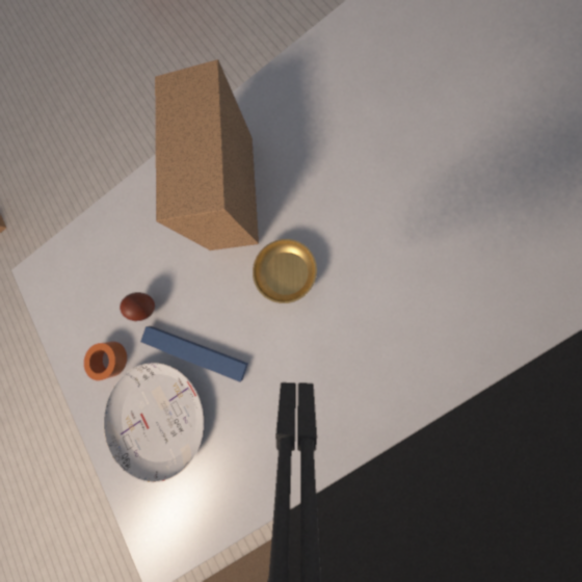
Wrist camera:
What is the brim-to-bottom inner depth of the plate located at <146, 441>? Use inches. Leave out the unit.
0.4
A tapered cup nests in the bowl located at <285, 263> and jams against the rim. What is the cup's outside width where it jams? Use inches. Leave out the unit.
3.0
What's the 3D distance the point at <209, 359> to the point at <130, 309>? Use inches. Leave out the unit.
4.6
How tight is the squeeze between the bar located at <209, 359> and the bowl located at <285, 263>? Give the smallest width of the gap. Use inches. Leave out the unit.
3.4
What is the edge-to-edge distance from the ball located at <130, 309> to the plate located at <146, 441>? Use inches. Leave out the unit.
2.2
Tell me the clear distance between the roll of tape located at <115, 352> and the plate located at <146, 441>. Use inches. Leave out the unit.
0.5
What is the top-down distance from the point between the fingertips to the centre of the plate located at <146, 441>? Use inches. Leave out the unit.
9.0
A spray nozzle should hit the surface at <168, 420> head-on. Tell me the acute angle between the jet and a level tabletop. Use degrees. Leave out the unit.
90
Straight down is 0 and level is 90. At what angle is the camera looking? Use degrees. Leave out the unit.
11
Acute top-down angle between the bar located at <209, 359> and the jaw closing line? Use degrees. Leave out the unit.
17
